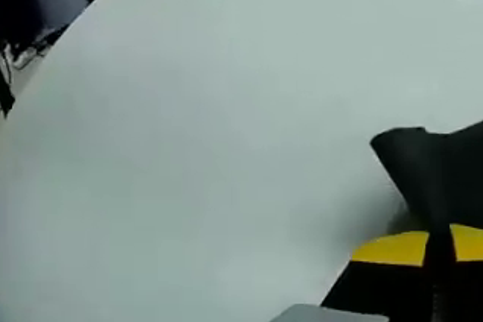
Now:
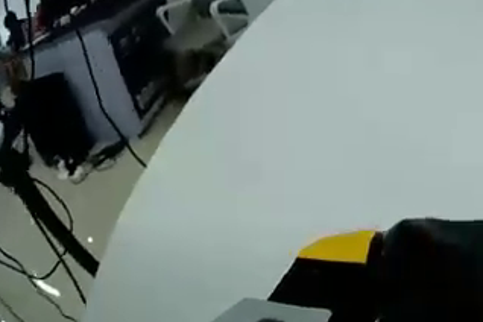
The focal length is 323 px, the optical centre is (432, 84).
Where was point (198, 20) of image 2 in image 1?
out of view
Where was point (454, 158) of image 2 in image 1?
[361, 31]
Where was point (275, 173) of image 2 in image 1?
[204, 16]
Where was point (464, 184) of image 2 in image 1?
[362, 50]
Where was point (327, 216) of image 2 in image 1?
[236, 50]
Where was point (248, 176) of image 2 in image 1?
[180, 16]
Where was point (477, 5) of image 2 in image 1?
out of view
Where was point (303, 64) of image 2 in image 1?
out of view
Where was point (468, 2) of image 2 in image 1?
out of view
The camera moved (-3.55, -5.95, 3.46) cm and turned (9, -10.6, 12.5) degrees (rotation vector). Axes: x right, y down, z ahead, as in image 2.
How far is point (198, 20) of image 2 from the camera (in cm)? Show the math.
Match in image 1: out of view, so can't triangulate
Estimated depth ≈ 163.6 cm
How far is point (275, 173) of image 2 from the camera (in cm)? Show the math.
Match in image 1: (204, 16)
Lens distortion: too large to triangulate
Estimated depth ≈ 25.8 cm
